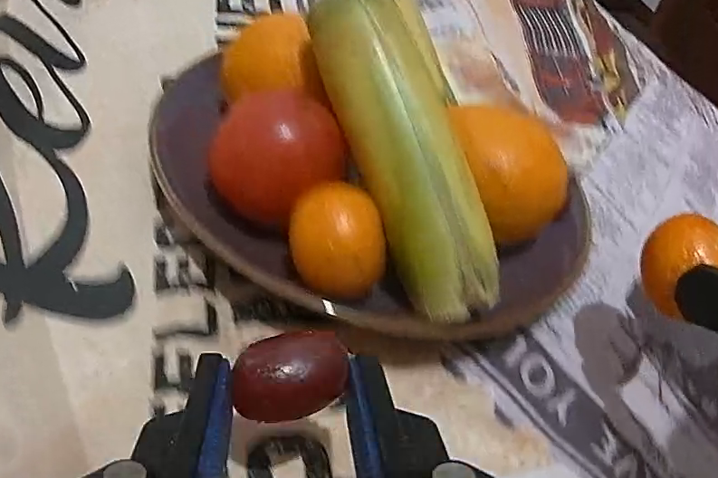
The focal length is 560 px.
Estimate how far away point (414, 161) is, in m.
0.165
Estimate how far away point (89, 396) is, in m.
0.161
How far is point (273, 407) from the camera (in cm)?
11.6
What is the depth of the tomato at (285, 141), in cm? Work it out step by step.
True span ≈ 4.5 cm
Endpoints: (221, 197), (325, 108)
Span in the image = √((325 - 221)² + (197 - 108)²) = 137 px
Depth = focal length · true span / span in the image = 560 · 4.5 / 137 = 18.4 cm
